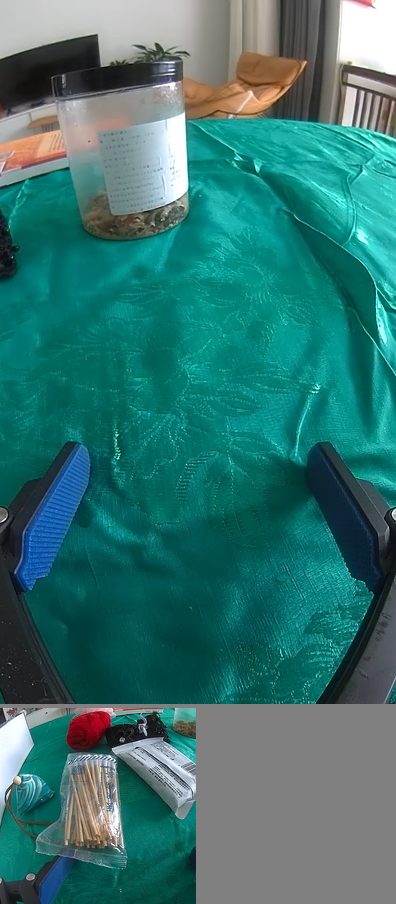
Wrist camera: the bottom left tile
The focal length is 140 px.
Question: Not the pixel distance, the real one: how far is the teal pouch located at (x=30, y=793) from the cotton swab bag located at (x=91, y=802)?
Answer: 0.075 metres

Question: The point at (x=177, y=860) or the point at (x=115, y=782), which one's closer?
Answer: the point at (x=177, y=860)

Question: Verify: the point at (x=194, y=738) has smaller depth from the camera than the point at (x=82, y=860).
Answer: no

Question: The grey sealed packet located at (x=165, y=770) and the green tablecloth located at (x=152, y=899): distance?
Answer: 0.131 metres

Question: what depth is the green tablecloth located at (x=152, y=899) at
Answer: 0.082 metres

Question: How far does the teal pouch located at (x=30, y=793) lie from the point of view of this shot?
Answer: 0.143 metres

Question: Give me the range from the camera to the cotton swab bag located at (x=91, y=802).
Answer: 0.127 metres

